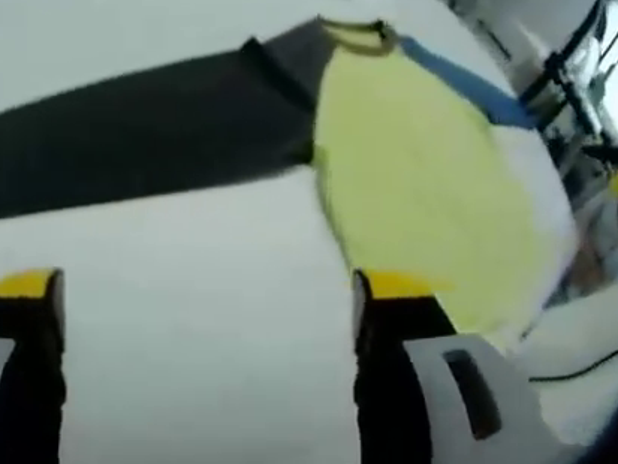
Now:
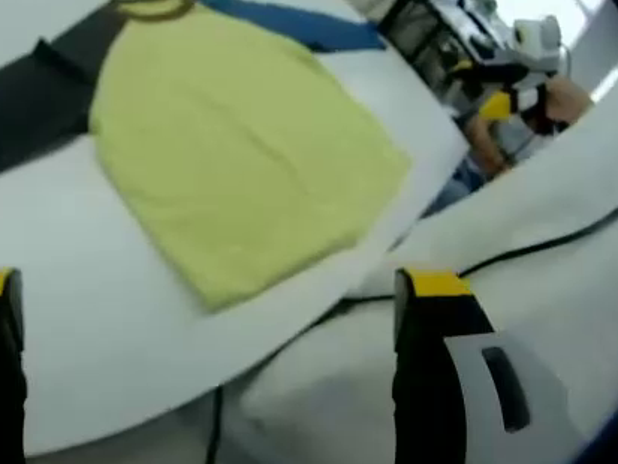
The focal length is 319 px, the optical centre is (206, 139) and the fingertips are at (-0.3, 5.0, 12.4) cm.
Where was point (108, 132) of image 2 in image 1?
[332, 167]
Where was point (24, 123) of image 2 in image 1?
[233, 132]
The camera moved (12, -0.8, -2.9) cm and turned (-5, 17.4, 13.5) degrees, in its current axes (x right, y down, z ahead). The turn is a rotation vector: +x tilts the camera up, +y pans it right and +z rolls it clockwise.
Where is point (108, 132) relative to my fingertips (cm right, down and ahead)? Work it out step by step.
Same point in image 1: (332, 167)
Lens distortion: too large to triangulate
Estimated depth ≈ 29.7 cm
Right of the camera ≈ -9.5 cm
Down from the camera ≈ -0.7 cm
Offset = (right, down, depth) - fingertips = (-9.5, -0.7, 29.7) - (-0.3, 5.0, 12.4) = (-9.2, -5.7, 17.3) cm
Between the fingers? no
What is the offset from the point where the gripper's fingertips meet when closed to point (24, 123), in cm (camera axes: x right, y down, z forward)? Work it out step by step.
Same point in image 1: (233, 132)
Lens distortion: too large to triangulate
Estimated depth ≈ 27.6 cm
Right of the camera ≈ -17.9 cm
Down from the camera ≈ -1.6 cm
Offset = (right, down, depth) - fingertips = (-17.9, -1.6, 27.6) - (-0.3, 5.0, 12.4) = (-17.6, -6.6, 15.2) cm
Between the fingers? no
